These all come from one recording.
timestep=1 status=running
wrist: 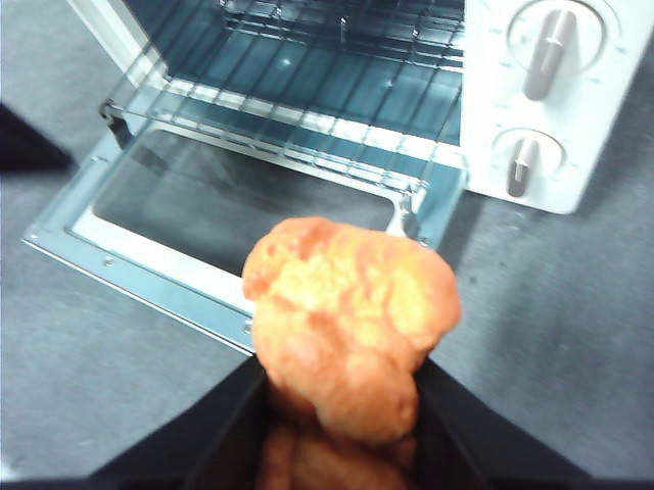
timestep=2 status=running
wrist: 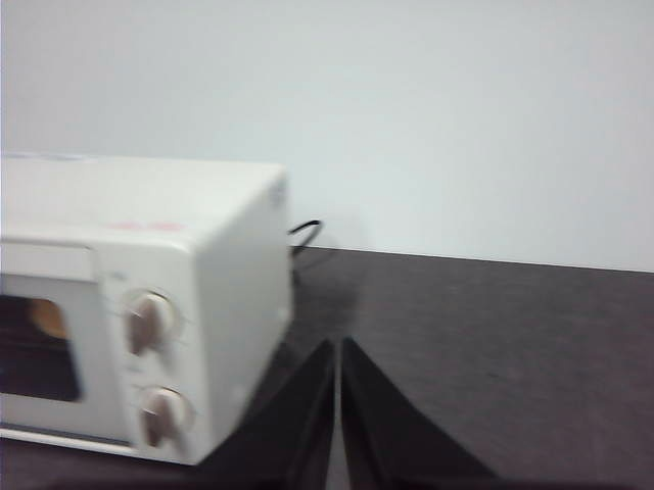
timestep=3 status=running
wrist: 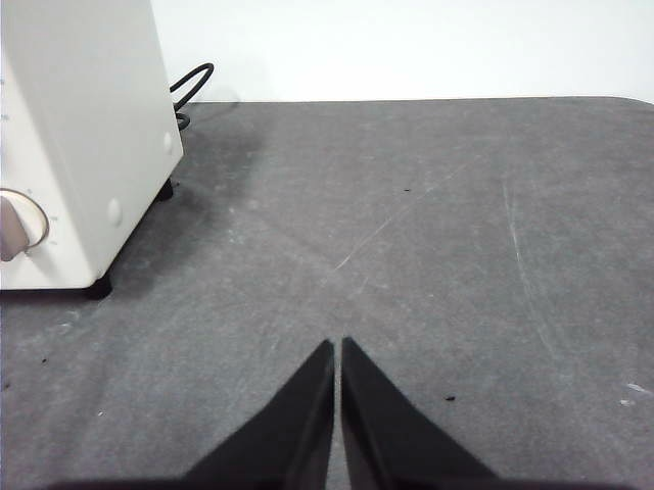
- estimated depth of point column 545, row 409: 23.8 cm
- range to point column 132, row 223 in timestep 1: 38.7 cm
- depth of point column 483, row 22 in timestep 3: 62.3 cm
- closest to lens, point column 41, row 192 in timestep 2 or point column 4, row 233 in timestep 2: point column 4, row 233 in timestep 2
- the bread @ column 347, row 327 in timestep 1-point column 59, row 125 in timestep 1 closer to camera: the bread @ column 347, row 327 in timestep 1
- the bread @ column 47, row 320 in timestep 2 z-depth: 31.3 cm
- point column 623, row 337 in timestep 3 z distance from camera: 27.9 cm
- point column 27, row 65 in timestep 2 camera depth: 72.5 cm
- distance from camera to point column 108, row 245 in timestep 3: 29.5 cm
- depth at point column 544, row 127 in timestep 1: 23.1 cm
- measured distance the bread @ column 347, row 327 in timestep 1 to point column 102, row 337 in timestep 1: 30.7 cm
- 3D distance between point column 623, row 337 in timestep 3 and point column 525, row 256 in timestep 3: 9.0 cm
